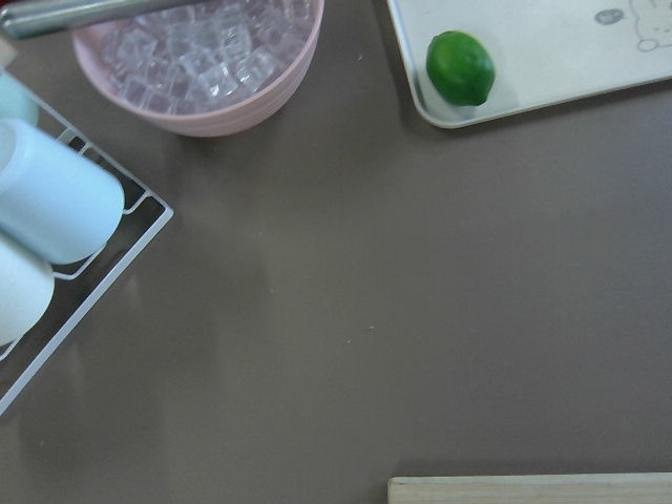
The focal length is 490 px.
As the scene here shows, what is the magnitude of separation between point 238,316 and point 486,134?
0.905 feet

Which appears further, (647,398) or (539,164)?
(539,164)

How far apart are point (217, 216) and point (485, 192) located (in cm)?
24.1

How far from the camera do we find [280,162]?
17.76 inches

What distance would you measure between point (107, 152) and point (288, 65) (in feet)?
0.657

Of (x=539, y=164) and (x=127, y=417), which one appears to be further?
(x=539, y=164)

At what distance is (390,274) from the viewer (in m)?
0.422

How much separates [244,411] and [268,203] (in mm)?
181

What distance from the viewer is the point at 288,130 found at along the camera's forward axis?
1.503 feet

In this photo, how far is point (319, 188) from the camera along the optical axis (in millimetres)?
443

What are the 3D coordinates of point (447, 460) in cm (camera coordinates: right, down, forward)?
(8.8, 16.3, 38.6)

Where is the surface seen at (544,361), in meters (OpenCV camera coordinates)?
(0.170, 0.087, 0.399)

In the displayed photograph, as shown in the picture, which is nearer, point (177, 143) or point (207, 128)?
point (207, 128)

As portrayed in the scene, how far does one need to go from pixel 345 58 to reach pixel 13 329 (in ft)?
1.182

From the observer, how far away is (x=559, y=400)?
0.392 meters

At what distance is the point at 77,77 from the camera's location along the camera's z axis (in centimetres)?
48.3

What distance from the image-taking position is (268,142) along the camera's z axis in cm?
45.6

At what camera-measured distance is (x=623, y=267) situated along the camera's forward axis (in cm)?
41.3

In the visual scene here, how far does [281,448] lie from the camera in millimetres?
395

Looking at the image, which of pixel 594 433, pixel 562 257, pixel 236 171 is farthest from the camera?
pixel 236 171

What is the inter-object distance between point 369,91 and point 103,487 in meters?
0.413

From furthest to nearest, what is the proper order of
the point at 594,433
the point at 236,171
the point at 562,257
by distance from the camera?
the point at 236,171 > the point at 562,257 > the point at 594,433

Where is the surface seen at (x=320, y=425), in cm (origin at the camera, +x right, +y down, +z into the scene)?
(-1.3, 13.9, 39.7)
